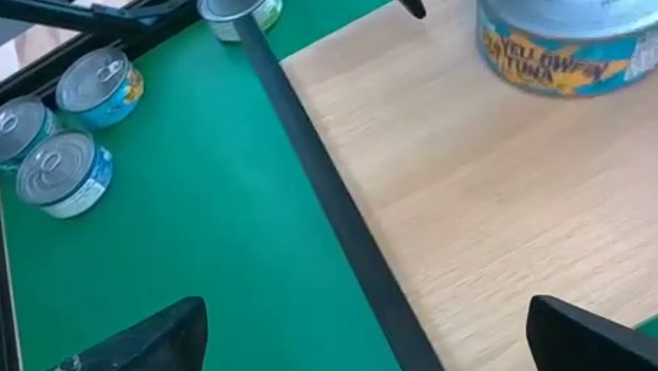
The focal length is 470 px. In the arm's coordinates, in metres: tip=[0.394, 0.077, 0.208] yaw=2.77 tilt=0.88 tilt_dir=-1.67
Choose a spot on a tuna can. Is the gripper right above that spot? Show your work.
Tuna can: at (581, 36)
Spot straight below the gripper: (410, 363)
Offset right in the picture ≈ 0.073 m
Offset up in the picture ≈ 0.114 m
Picture right, in the arm's axes = (cos(yaw), sin(yaw)) = (cos(2.77), sin(2.77)) = (-0.932, 0.363)
Picture up, in the arm's axes = (-sin(yaw), cos(yaw)) = (-0.363, -0.932)
Move = offset right · picture right + offset up · picture up = 0.073 · (-0.932, 0.363) + 0.114 · (-0.363, -0.932) = (-0.109, -0.080) m
Goal = tip + move = (0.394, 0.077) + (-0.109, -0.080) = (0.285, -0.003) m
Distance to move = √((-0.109)² + (-0.080)²) = 0.135 m
Lined up (within 0.02 m)? 0.135 ≥ 0.02, so no
